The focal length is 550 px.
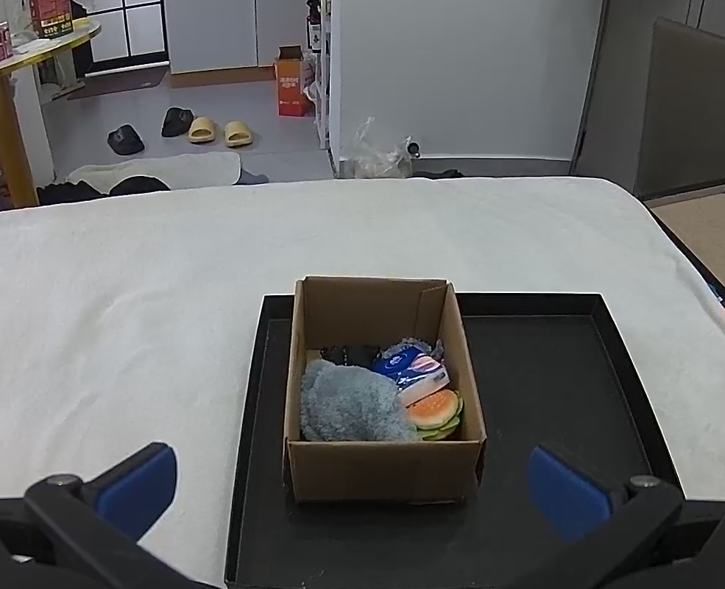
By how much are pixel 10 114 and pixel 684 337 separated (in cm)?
149.8

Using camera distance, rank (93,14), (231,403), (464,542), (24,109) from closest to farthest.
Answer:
(464,542)
(231,403)
(24,109)
(93,14)

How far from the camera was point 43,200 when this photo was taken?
1667mm

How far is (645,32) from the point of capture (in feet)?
4.766

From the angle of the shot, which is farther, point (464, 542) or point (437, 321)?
point (437, 321)

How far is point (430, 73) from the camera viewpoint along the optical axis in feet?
5.868

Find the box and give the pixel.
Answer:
[384,460]

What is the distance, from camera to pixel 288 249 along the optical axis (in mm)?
788

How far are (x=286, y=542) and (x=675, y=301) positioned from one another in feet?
2.051

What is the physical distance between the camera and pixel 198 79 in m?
2.793

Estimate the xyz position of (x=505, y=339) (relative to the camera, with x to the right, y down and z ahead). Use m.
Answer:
(0.172, 0.053, 0.642)

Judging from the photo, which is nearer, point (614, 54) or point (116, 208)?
point (116, 208)

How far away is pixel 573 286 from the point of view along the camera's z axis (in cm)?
74.5

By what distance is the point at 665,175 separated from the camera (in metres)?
1.008

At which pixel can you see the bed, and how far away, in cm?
(68, 305), 67.9 cm

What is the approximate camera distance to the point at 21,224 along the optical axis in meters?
0.841

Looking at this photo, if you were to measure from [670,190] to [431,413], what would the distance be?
81.3 centimetres

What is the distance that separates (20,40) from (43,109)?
2081 mm

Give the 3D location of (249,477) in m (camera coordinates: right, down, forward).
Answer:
(-0.105, 0.169, 0.481)
